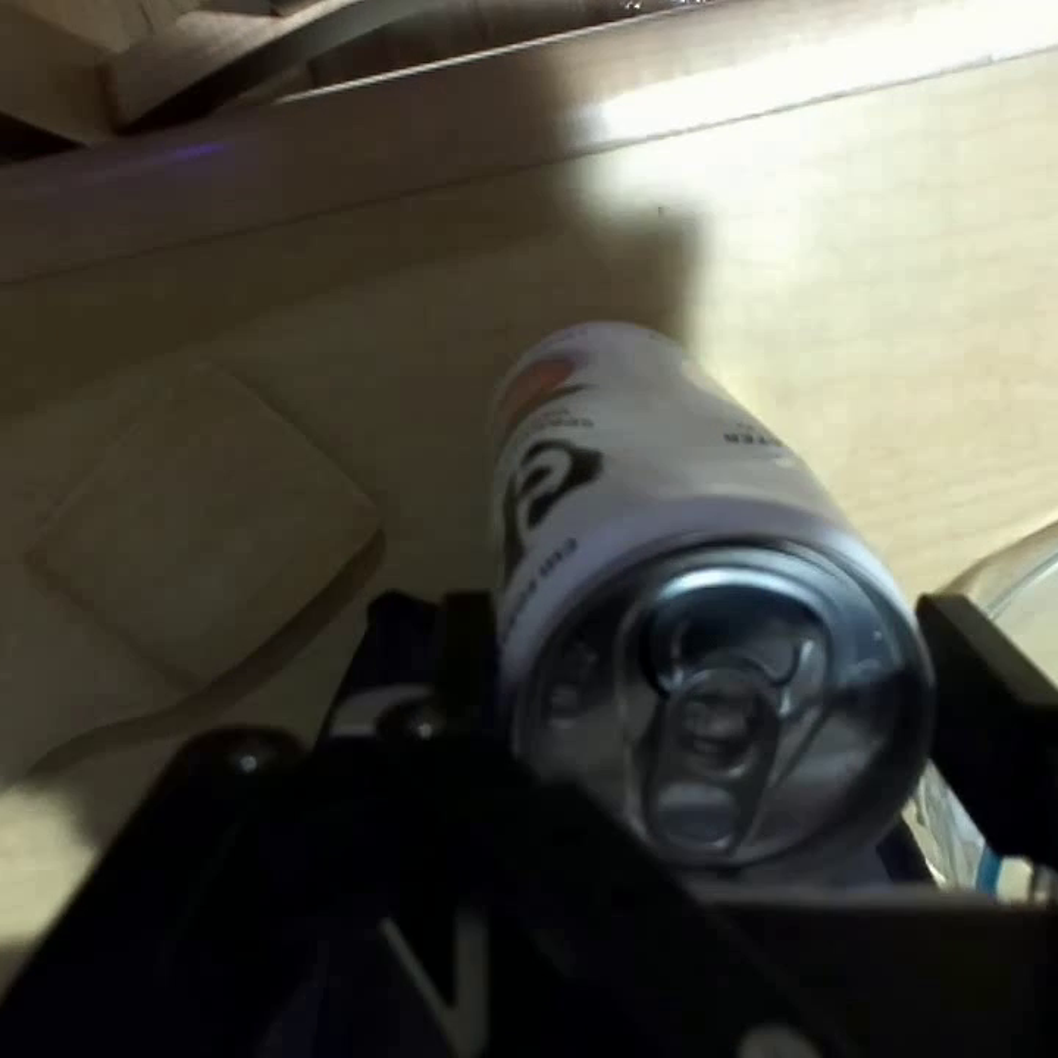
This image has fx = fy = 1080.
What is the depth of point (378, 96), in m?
0.253
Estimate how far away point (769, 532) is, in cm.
13.7
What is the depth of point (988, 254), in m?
0.260
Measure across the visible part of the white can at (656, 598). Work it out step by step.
Real span ≈ 5.4 cm
Edges: (494, 598), (904, 598)
Span in pixels = 904 − 494 = 410 px
